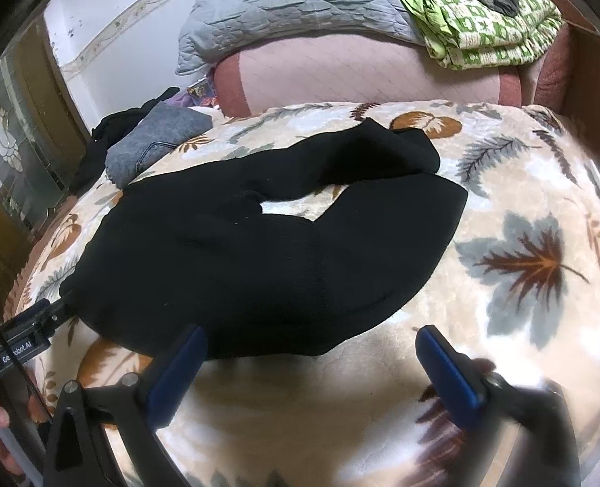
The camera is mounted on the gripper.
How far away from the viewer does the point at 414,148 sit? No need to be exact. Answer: 0.22 m from the camera.
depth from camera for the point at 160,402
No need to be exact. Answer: Around 0.06 m.
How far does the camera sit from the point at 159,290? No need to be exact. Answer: 0.19 m from the camera.
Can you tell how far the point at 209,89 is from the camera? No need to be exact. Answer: Estimated at 0.53 m.
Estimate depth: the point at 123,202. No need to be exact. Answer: Depth: 0.33 m.
